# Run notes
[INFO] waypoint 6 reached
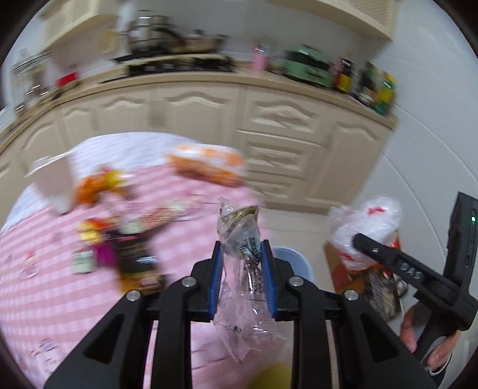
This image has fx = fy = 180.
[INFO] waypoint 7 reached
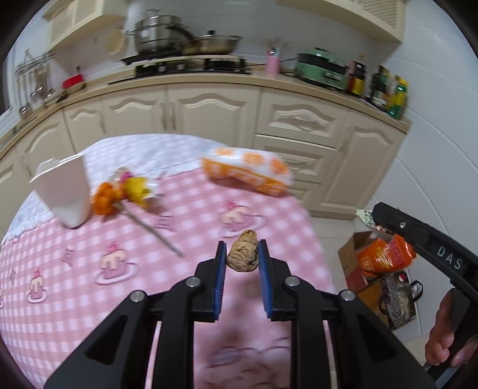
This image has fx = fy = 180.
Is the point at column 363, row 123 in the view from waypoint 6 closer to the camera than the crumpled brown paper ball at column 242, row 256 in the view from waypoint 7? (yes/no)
no

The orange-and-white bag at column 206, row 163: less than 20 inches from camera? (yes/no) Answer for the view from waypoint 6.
yes

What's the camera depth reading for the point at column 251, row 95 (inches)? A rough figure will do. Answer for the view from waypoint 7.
26 inches

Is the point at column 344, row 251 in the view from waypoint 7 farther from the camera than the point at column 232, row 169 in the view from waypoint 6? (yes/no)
yes

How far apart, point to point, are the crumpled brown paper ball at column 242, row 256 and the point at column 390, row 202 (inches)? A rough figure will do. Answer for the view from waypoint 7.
43 inches

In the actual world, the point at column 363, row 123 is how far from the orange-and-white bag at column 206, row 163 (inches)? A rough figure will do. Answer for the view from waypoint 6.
34 inches

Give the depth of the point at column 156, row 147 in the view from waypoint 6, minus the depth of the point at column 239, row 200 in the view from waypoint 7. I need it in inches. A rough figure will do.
4 inches

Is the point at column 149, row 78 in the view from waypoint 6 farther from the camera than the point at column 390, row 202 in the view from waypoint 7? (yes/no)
no

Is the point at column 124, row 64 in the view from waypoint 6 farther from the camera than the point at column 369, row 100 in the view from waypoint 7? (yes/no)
no

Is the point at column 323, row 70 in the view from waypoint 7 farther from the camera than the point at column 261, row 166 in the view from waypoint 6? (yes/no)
no

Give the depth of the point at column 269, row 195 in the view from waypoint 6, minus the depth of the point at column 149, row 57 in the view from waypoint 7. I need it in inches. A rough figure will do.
18 inches

